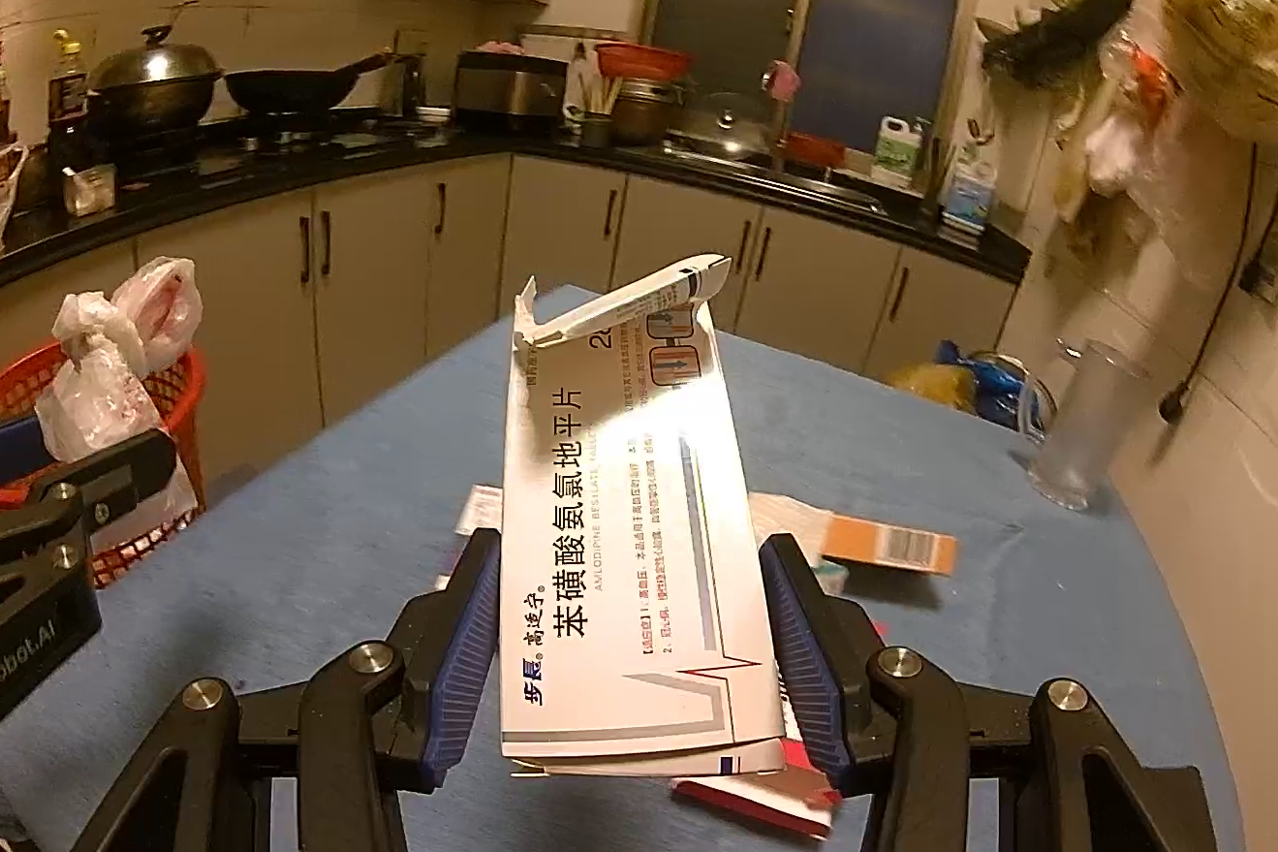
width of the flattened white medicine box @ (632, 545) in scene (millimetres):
50
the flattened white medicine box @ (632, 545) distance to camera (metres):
0.115
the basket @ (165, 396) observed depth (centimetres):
34.8
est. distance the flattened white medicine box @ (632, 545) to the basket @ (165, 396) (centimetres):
42.2
